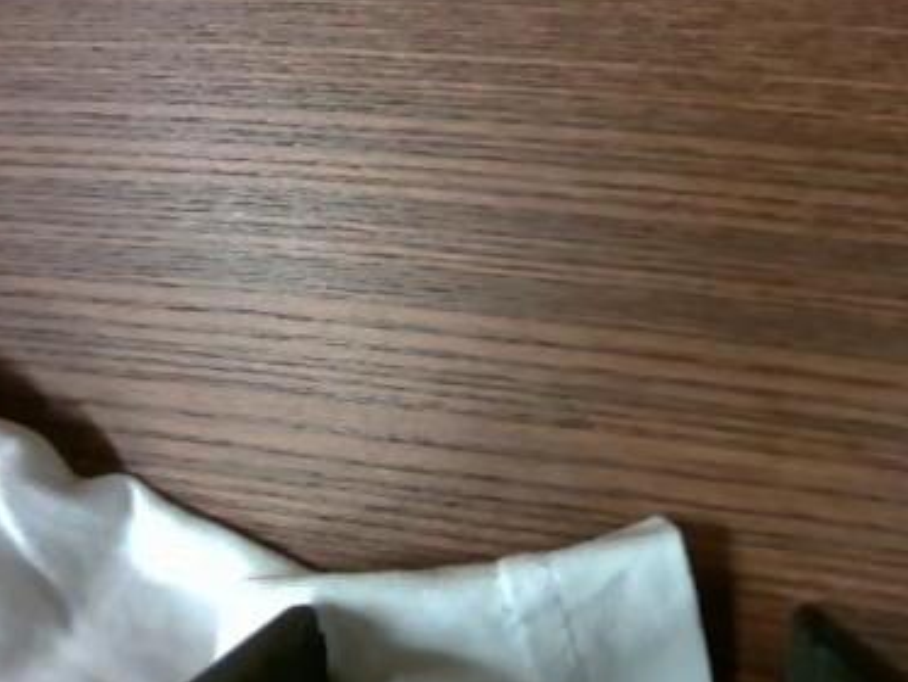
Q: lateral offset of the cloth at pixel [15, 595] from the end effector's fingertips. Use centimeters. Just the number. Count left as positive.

7.5

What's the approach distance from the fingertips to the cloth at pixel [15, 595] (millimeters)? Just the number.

12

